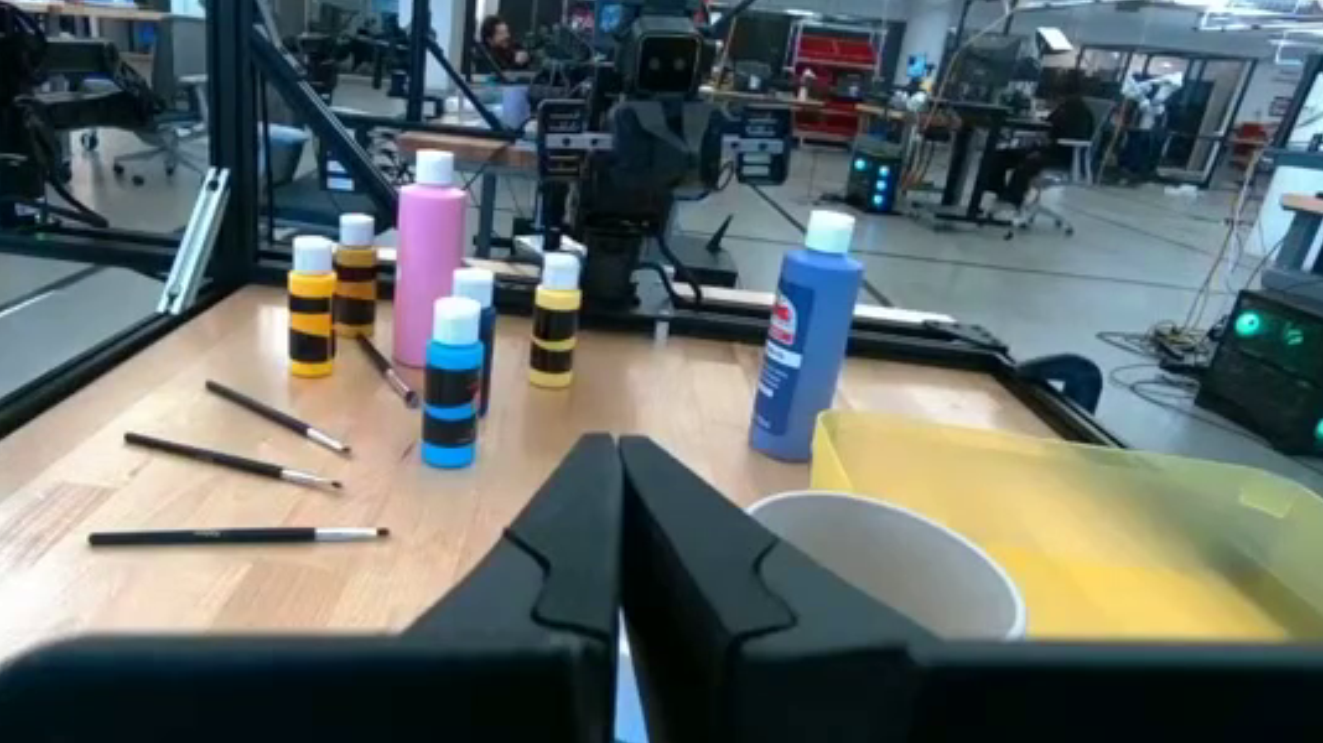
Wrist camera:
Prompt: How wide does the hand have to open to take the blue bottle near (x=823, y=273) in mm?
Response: 46

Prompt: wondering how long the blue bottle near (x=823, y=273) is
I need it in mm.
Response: 165

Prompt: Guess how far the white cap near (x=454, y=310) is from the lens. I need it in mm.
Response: 462

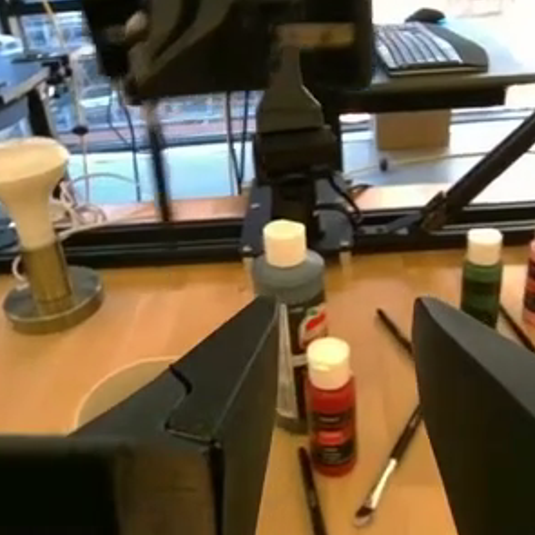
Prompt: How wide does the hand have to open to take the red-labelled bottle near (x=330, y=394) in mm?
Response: 29

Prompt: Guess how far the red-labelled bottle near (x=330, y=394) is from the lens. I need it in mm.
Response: 370

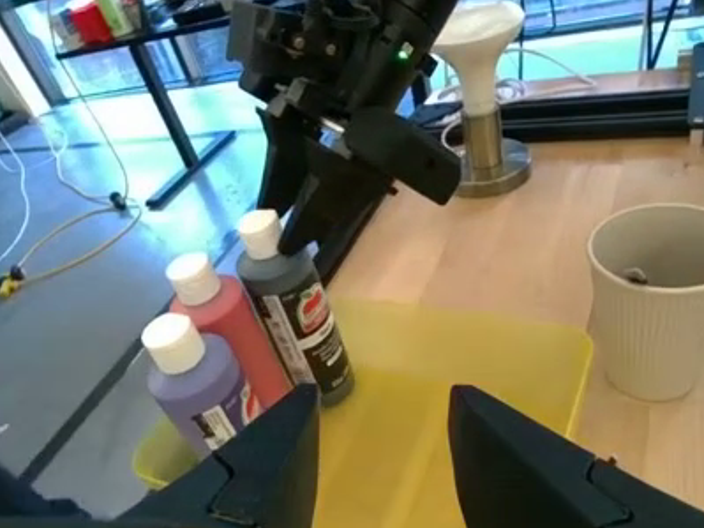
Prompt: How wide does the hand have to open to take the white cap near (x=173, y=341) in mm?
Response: 26

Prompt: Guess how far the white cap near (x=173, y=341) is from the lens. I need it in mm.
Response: 293

